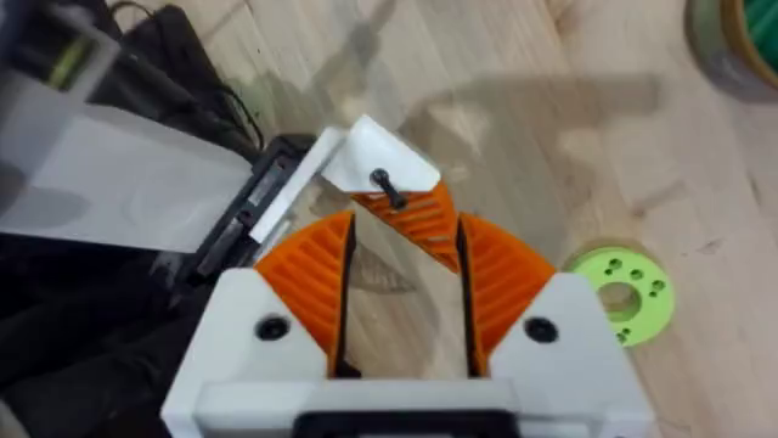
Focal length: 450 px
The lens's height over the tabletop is 39 cm.
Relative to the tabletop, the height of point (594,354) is 31 cm.
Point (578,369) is 31 cm above the tabletop.
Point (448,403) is 33 cm above the tabletop.
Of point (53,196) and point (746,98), point (746,98) is lower.
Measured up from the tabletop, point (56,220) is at 26 cm.
